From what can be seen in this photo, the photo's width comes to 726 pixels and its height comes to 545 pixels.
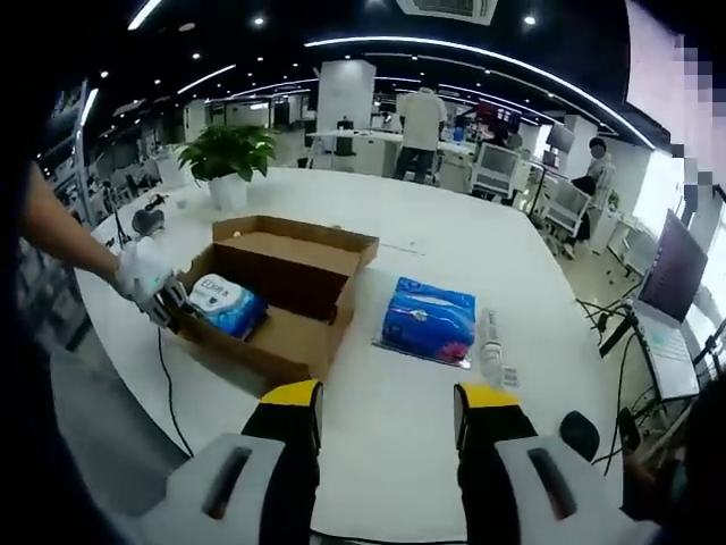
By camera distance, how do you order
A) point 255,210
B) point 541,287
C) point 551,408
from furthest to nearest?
point 255,210 > point 541,287 > point 551,408

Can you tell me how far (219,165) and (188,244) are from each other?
261mm

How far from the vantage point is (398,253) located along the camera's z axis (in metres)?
0.556

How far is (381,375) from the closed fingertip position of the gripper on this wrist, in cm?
20.0

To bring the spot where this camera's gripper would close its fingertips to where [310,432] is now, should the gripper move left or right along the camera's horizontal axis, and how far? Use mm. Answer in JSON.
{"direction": "left", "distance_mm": 37}

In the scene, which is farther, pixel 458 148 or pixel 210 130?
pixel 458 148

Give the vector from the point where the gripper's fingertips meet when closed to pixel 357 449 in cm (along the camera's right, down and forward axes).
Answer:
(-3.9, 14.6, 9.9)

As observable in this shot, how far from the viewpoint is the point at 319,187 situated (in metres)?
0.889

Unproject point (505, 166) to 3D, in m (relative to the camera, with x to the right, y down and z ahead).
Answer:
(1.321, -1.184, 2.113)

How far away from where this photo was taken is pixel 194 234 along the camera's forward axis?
552mm

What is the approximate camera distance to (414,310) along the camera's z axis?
0.331 m

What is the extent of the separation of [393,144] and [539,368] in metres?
3.320

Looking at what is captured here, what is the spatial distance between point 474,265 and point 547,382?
328mm

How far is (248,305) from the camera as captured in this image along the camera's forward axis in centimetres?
31.9

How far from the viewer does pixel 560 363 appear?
1.089 ft

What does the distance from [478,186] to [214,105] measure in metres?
6.763

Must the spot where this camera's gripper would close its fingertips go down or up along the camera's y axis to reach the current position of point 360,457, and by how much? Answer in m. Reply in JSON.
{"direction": "down", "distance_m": 0.153}

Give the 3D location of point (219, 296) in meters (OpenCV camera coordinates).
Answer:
(-0.247, 0.030, 0.304)

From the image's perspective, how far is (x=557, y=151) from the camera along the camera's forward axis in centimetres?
235.7

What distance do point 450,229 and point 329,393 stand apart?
57.8 cm

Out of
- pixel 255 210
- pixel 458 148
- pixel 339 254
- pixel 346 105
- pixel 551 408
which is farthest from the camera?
pixel 346 105

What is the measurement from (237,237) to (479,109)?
3346 millimetres

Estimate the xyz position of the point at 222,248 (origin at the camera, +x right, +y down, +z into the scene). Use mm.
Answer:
(-288, -53, 364)

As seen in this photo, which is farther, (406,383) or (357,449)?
(406,383)

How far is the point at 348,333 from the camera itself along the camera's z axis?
36.2 cm

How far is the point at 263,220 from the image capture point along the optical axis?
1.624 ft

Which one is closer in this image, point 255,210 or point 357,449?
point 357,449
